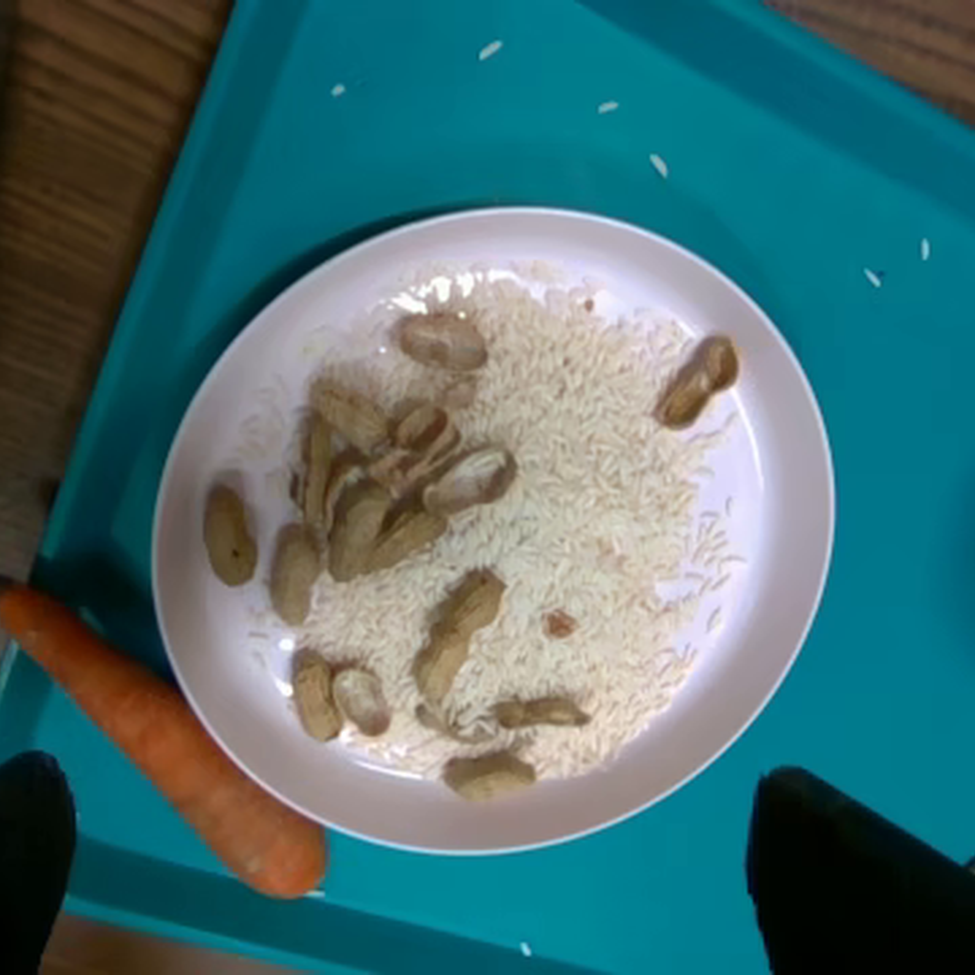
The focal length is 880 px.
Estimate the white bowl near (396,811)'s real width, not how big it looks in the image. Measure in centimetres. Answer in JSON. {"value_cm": 18.4}
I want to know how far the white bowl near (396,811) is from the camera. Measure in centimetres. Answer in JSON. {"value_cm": 26.3}
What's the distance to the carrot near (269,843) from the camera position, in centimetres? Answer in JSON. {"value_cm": 24.6}
